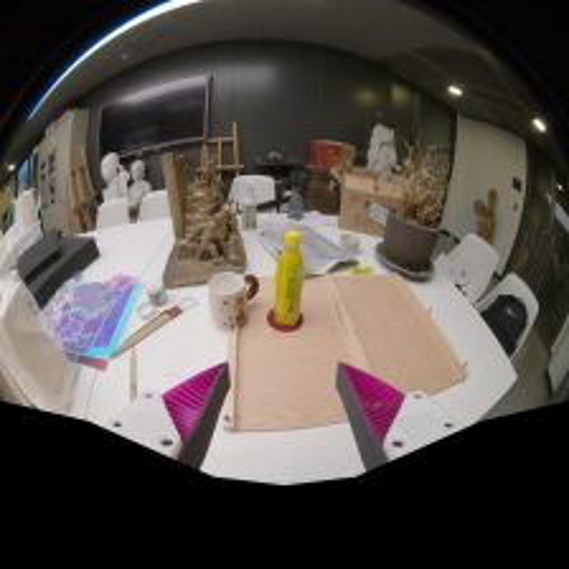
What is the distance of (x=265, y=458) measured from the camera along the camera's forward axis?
31.6 cm

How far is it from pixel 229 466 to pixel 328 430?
0.209 metres

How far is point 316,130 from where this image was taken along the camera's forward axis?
2346mm

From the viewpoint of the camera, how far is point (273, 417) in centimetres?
38.9

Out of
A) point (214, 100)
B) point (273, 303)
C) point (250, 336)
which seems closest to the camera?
point (250, 336)

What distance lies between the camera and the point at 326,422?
1.243 feet

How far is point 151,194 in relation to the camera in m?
1.539

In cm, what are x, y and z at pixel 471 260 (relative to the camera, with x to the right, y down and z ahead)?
(150.0, -18.9, 129.6)

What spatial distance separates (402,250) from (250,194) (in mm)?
726

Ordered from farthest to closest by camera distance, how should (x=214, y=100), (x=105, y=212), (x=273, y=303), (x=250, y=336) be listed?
1. (x=214, y=100)
2. (x=105, y=212)
3. (x=273, y=303)
4. (x=250, y=336)

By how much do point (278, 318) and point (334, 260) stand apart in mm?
374

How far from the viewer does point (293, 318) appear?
0.576 meters

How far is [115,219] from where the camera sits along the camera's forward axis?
1.688m

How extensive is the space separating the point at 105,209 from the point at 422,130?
177.50 inches

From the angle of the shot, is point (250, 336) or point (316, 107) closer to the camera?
point (250, 336)

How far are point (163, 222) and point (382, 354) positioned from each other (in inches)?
52.50

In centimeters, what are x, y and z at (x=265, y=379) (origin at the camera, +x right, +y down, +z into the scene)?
(-4.3, 21.3, 46.1)

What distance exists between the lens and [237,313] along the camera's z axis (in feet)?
1.778

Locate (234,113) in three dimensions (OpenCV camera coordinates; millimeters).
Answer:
(-612, -2096, 2066)

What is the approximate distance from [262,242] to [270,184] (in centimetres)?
131.5

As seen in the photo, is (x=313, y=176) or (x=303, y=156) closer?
(x=313, y=176)

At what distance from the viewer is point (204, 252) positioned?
2.537ft

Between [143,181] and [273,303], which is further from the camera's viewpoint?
[143,181]
